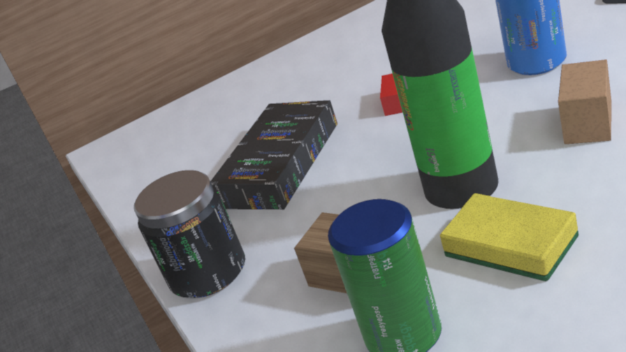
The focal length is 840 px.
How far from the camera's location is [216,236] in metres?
0.794

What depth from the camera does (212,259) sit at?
797 mm

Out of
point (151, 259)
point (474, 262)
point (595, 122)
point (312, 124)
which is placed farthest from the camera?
point (312, 124)

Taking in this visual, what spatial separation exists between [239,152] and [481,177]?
29.4 centimetres

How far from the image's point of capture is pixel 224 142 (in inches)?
42.25

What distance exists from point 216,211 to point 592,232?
1.121 feet

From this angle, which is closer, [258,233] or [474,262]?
[474,262]

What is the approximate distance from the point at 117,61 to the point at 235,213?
39.5 cm

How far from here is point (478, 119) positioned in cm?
78.1

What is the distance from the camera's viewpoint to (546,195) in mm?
800

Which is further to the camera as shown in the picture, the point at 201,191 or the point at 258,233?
the point at 258,233

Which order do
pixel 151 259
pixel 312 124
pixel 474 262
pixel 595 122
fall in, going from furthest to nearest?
pixel 312 124 > pixel 151 259 > pixel 595 122 > pixel 474 262

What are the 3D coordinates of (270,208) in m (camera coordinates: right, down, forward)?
(-0.047, 0.035, 0.913)

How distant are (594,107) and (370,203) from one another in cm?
30.0

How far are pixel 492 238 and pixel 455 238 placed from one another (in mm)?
34

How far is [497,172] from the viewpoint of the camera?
837 mm

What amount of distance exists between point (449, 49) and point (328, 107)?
29.3cm

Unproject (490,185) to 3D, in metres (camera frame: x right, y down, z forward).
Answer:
(0.174, 0.009, 0.820)

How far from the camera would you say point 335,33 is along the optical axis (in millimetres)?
1260

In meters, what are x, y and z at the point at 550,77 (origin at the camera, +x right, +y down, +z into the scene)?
(0.277, -0.114, 0.976)

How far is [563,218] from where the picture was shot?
724mm

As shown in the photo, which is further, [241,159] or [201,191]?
[241,159]

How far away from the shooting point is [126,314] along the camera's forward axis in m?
2.177
